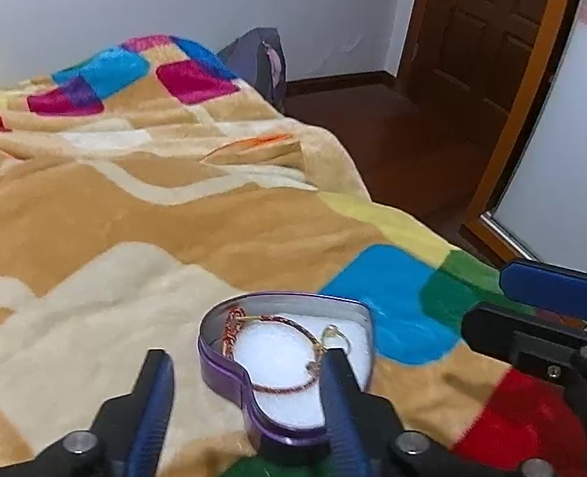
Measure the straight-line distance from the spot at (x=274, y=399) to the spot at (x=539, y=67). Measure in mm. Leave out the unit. 1088
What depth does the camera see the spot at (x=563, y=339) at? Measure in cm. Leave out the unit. 11.7
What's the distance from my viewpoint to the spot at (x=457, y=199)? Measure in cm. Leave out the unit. 148.9
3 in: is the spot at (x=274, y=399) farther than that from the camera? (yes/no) Yes
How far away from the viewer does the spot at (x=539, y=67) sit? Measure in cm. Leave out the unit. 90.9
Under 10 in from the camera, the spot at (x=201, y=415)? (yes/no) Yes
